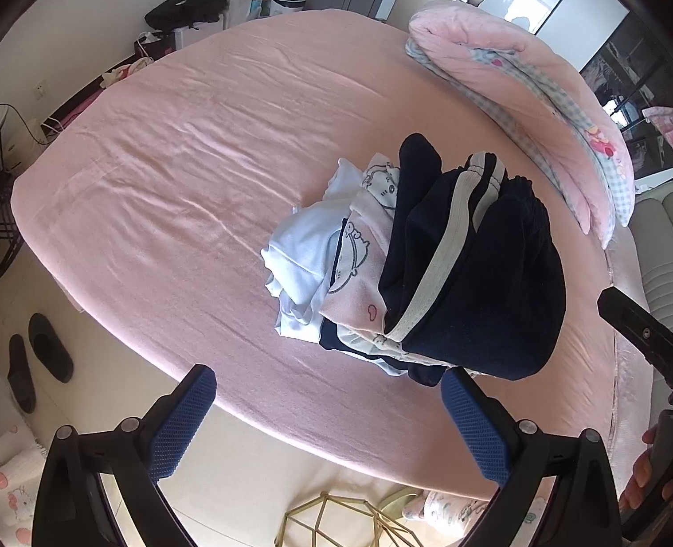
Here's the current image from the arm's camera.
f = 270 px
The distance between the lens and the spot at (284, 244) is 8.1 inches.
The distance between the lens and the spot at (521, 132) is 24.1 inches.
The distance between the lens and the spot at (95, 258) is 8.8 inches.
